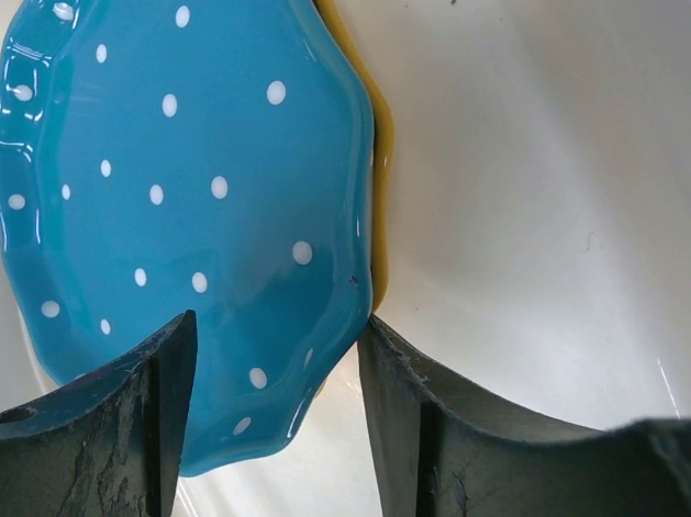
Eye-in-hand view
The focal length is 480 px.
**Question:** Is the blue white-dotted plate @ (184,121) located right or left of the gripper in the camera view?
**Answer:** left

**Question:** In this photo, with respect to the blue white-dotted plate @ (184,121), does the white tub @ (571,93) appear left or right?
**Answer:** right

**Question:** Can you tell me whether moving the gripper 10 centimetres forward would bring its fingertips beyond the blue white-dotted plate @ (184,121)? True or false?
**Answer:** true

**Question:** Would the gripper's fingertips be past the white tub @ (571,93) after a 7.8 centimetres push forward? True or false?
**Answer:** true

